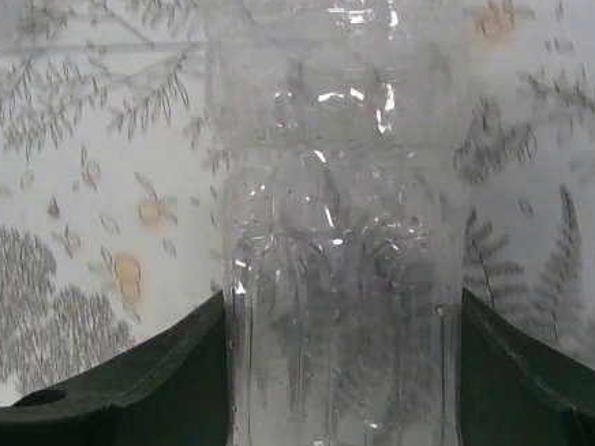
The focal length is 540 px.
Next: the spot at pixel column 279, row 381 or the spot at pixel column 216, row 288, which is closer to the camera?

spot at pixel column 279, row 381

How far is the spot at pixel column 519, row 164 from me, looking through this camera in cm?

15.1

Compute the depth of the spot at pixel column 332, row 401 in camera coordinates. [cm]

16.2

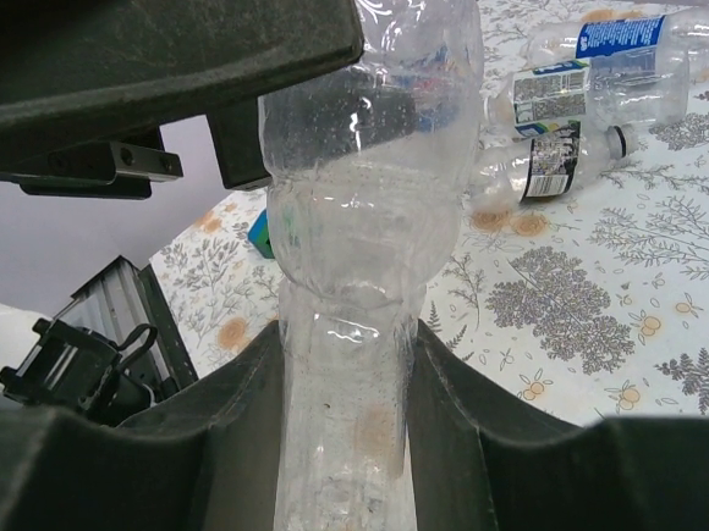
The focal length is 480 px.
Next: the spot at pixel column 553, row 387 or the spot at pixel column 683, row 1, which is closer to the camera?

spot at pixel column 553, row 387

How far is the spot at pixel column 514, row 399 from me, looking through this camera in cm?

8.6

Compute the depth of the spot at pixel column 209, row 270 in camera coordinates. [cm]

62.9

